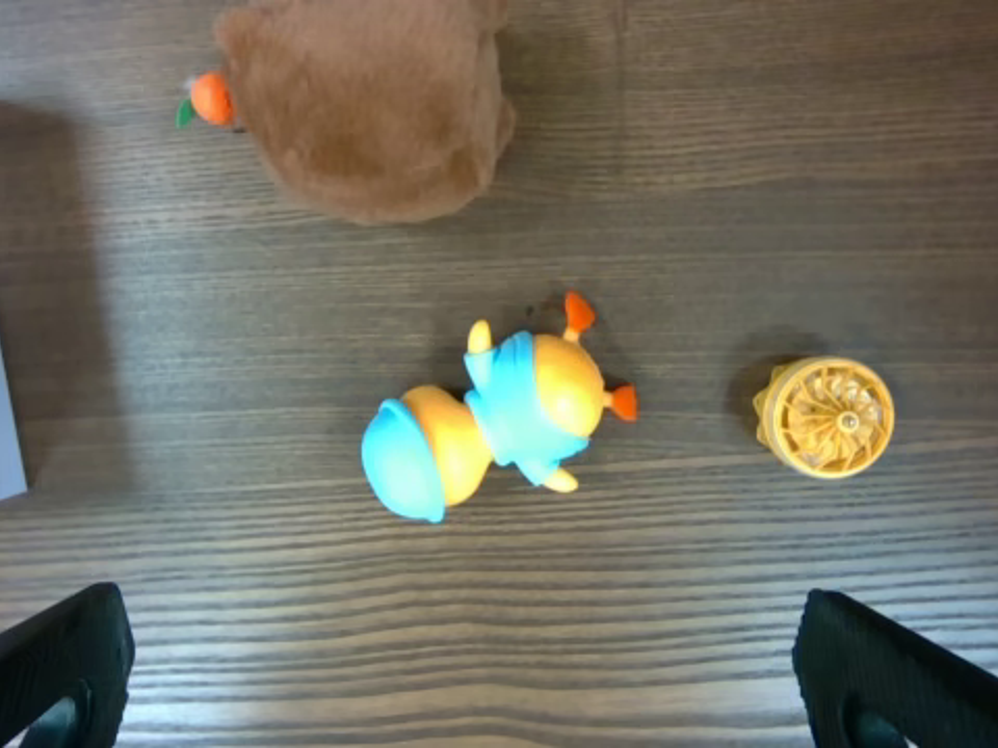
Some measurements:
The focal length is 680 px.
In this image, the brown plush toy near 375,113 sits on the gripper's left.
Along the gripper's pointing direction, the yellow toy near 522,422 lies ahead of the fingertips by 161 mm.
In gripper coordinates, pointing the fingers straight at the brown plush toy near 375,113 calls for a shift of 31 mm left and 57 mm up.
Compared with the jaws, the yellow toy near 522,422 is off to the right.
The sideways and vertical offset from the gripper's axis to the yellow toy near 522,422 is 21 mm right and 57 mm down.
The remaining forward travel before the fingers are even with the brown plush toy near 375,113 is 159 mm.
